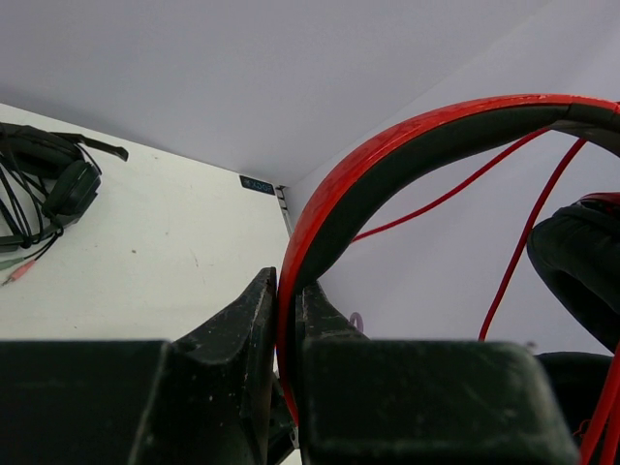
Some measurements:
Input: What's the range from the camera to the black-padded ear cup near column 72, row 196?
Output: approximately 0.475 meters
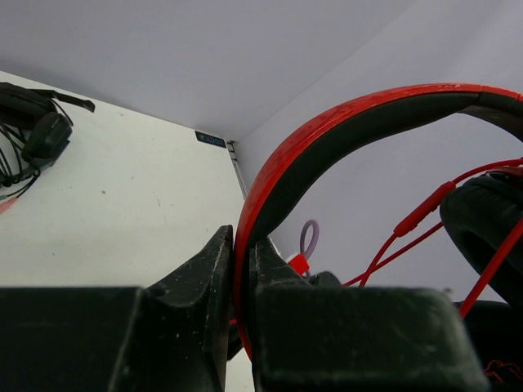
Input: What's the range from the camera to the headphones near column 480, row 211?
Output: approximately 0.134 meters
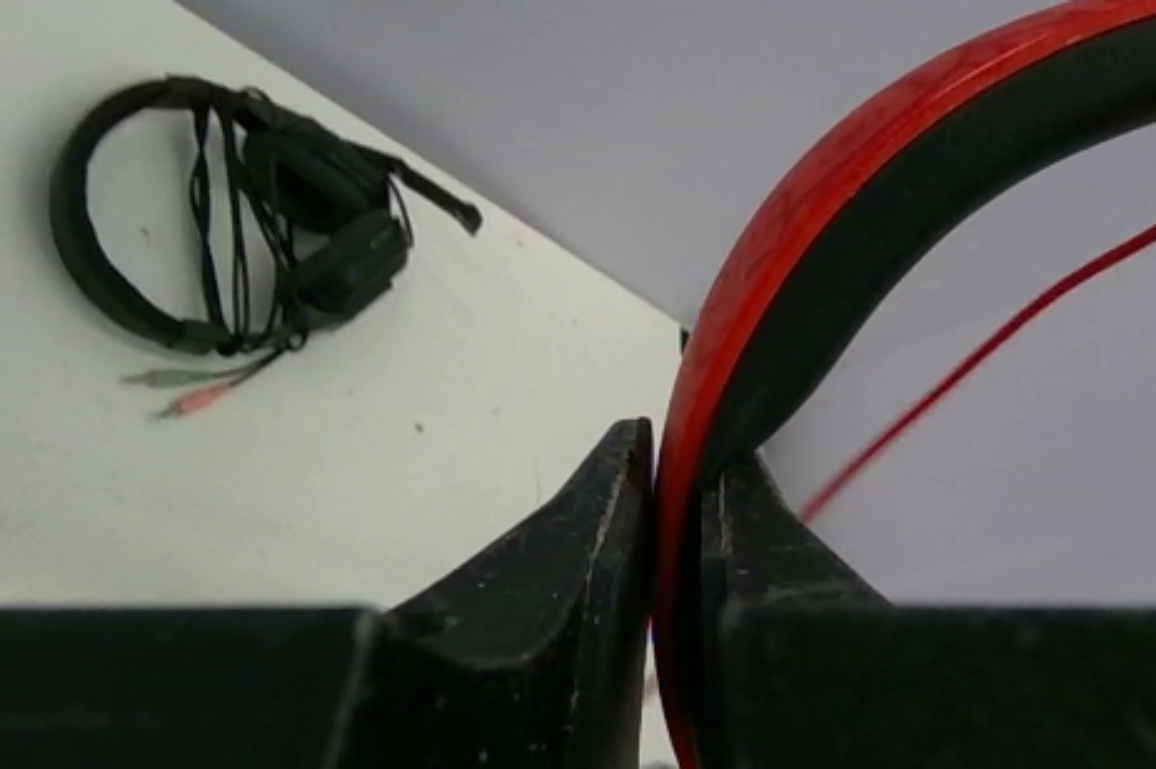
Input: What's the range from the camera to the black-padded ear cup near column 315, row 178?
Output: approximately 0.589 meters
